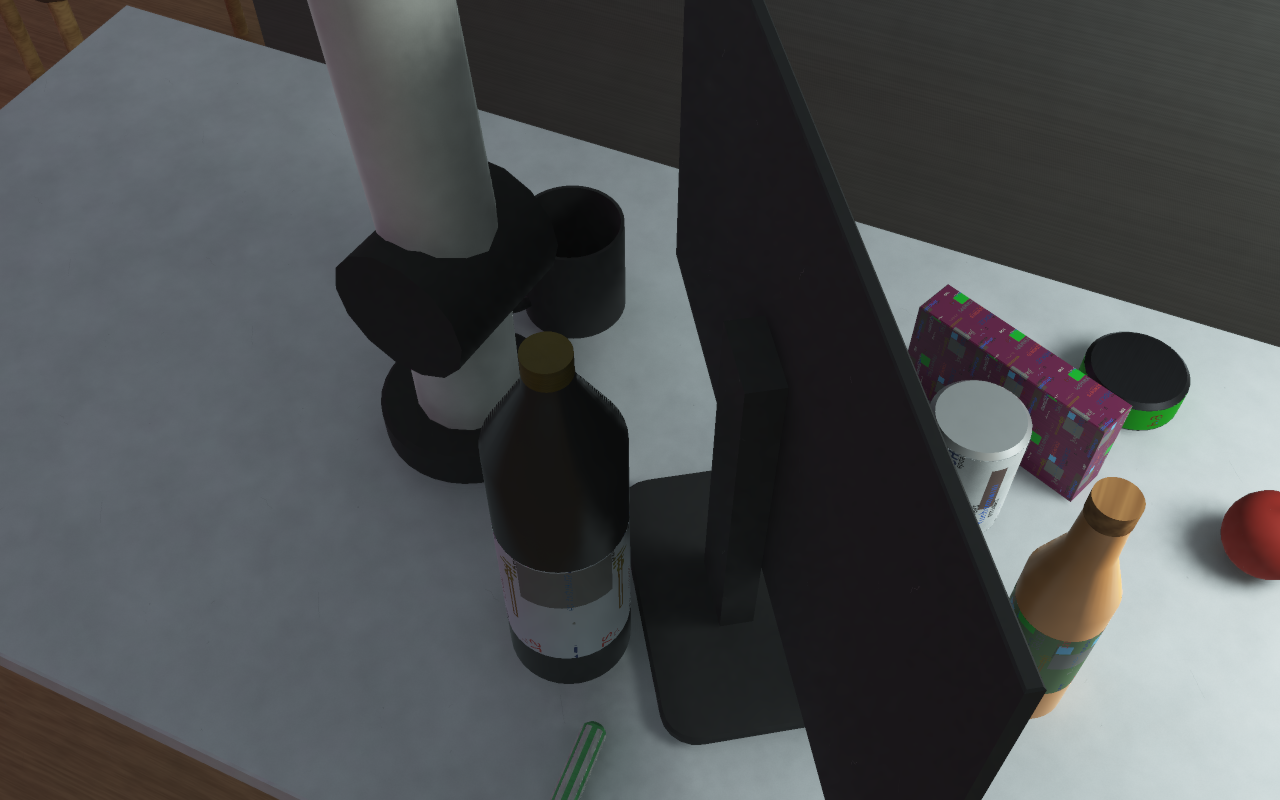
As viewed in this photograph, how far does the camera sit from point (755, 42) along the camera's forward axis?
65.7 centimetres

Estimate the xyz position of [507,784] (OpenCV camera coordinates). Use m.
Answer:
(-0.089, 0.259, 0.830)

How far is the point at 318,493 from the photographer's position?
97.6cm

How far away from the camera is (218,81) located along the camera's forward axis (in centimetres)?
130.2

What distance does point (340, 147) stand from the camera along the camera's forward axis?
4.055 feet

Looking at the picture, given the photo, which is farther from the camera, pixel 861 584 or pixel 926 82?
pixel 926 82

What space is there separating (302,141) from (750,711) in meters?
0.744

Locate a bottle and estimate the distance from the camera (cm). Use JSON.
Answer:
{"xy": [1076, 586], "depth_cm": 73.8}

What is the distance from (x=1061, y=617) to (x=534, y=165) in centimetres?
69.5

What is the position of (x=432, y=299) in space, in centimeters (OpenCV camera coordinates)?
(-13.7, -6.6, 81.3)

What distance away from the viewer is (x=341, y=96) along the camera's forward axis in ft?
2.446

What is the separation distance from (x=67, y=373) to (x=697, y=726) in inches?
24.42

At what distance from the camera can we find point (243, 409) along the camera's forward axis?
1.029 meters

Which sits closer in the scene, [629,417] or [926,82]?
[629,417]

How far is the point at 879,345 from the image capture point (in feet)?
1.691

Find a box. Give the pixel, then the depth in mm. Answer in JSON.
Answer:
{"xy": [1029, 372], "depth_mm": 934}

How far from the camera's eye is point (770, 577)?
817mm

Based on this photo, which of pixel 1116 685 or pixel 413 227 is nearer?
pixel 413 227

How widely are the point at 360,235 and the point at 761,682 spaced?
576mm
